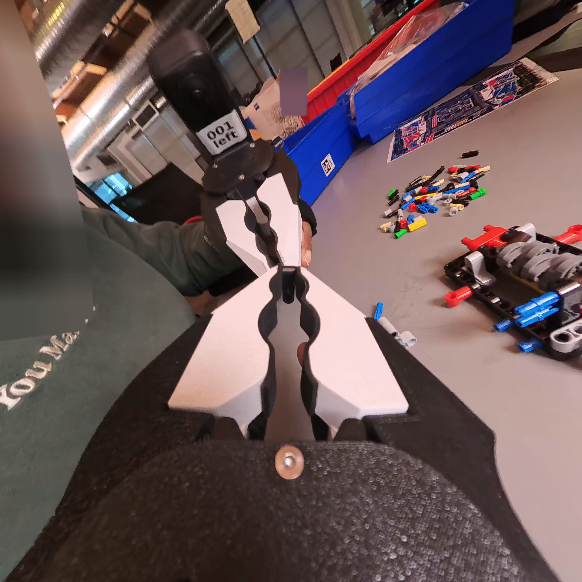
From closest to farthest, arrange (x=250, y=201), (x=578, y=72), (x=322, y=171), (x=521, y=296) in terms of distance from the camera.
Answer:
1. (x=521, y=296)
2. (x=250, y=201)
3. (x=578, y=72)
4. (x=322, y=171)

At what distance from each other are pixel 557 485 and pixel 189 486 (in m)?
0.140

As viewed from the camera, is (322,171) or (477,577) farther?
(322,171)

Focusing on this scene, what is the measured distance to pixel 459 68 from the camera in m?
0.451

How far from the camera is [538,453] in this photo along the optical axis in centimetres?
10.5

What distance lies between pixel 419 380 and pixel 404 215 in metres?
0.259

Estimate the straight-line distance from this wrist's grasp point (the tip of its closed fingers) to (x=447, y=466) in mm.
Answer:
118

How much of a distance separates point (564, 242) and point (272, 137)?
123.0 centimetres

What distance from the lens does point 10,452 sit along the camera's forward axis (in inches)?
6.23

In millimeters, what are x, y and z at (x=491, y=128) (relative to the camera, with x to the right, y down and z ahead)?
(248, -201, 303)

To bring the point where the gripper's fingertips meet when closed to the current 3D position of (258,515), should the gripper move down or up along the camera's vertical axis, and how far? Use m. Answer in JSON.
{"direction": "down", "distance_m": 0.054}

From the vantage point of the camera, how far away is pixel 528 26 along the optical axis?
1.422ft

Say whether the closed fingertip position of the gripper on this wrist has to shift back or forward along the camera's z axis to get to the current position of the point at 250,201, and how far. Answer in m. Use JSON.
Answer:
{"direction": "forward", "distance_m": 0.073}

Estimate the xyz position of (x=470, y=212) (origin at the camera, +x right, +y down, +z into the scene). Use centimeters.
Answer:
(16.6, -7.3, 22.5)

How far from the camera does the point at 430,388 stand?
0.224 feet

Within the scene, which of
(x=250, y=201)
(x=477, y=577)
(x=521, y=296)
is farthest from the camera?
(x=250, y=201)

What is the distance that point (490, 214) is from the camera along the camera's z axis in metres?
0.210

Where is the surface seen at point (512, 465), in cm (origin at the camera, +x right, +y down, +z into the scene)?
(9.7, 7.6, 10.7)

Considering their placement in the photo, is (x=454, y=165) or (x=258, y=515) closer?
(x=258, y=515)

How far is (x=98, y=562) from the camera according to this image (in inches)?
1.49

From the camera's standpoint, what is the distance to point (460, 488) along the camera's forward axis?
1.94 inches

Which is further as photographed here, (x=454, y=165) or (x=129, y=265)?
(x=129, y=265)

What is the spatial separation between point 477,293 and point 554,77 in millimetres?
361

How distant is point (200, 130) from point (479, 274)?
0.241 m

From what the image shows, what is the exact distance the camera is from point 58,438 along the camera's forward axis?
6.94 inches

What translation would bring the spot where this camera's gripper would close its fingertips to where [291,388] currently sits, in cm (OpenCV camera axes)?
(0.0, 9.7, 5.3)

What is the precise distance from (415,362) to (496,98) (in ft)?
1.580
